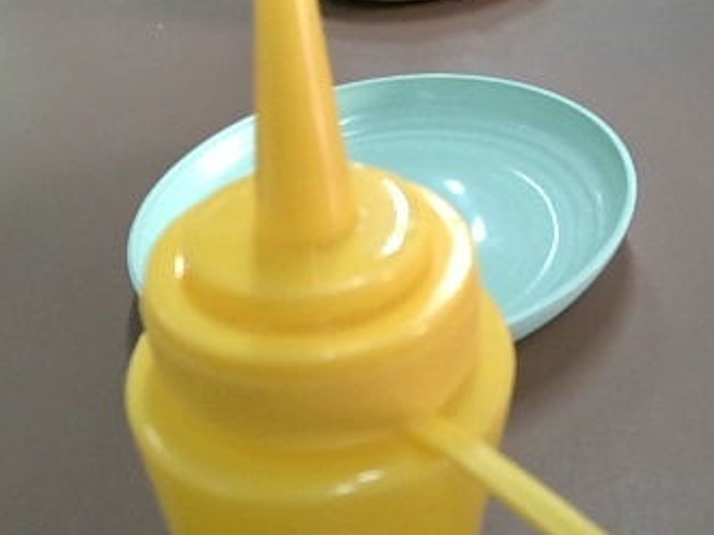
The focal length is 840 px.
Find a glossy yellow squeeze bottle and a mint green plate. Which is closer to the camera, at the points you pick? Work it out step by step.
Glossy yellow squeeze bottle: at (322, 316), depth ≈ 7.3 cm
Mint green plate: at (531, 169), depth ≈ 36.2 cm
Depths: 7.3 < 36.2
Answer: glossy yellow squeeze bottle
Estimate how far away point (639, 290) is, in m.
0.30
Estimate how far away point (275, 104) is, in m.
0.07
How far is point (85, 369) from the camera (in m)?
0.31
